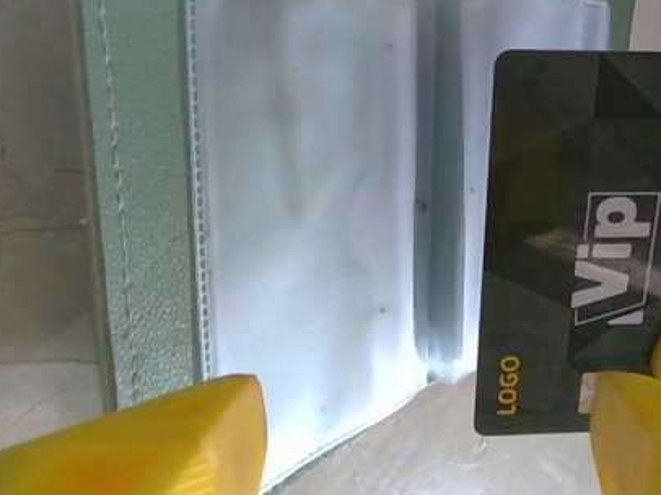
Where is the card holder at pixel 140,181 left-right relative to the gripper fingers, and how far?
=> It comes to 4.7 centimetres to the left.
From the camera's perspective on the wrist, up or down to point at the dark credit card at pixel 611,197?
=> Up, in its own frame.
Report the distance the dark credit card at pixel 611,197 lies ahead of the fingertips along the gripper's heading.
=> 4.1 centimetres in the pointing direction.
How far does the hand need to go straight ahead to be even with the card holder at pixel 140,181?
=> About 2.4 centimetres, forward only.
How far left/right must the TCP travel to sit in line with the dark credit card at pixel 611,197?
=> It comes to 3.6 centimetres to the right.
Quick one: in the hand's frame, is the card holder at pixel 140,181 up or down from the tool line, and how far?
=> The gripper should go 2.5 centimetres up.
